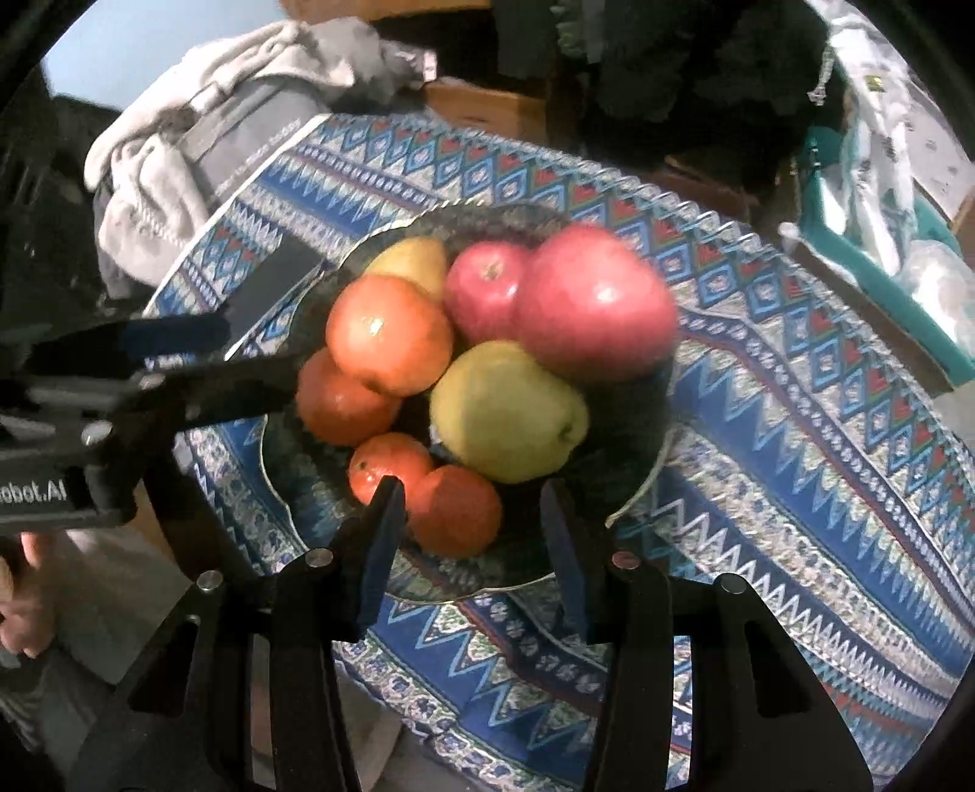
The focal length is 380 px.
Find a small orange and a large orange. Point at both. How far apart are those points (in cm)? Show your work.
Small orange: at (455, 507), depth ≈ 16.9 cm
Large orange: at (387, 334), depth ≈ 16.2 cm
Offset in the image plane ≈ 8.4 cm
Depth offset = 16.9 − 16.2 = 0.7 cm
Total distance = √(offset in the image plane² + depth offset²) = √(8.4² + 0.7²) = 8.4 cm
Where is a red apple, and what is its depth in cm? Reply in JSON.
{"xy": [594, 312], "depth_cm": 13.7}
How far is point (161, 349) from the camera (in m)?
0.122
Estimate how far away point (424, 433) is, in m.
0.235
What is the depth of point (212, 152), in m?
0.337
